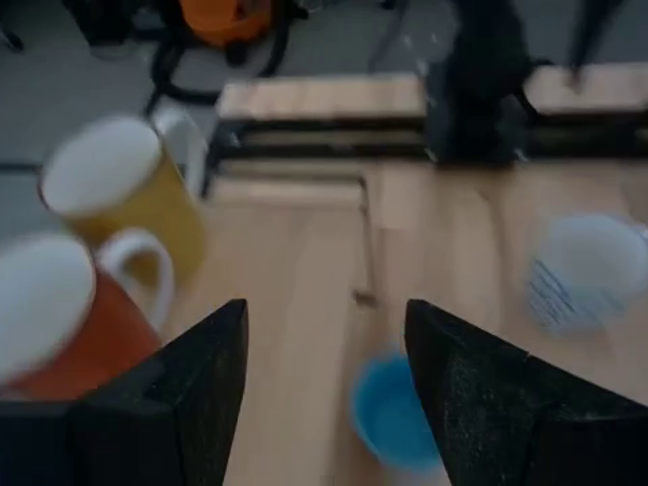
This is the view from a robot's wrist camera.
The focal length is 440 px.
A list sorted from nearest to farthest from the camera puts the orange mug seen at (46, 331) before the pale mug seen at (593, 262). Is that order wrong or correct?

Correct.

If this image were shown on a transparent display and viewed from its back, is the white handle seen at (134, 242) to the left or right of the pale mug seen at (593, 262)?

Right.

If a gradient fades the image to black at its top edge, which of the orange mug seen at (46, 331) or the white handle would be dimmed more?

The white handle.

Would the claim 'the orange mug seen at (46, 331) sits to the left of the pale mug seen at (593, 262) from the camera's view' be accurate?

Yes.

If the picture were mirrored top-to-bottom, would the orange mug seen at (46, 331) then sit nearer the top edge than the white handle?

Yes.

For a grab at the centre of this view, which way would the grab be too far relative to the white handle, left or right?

Right.

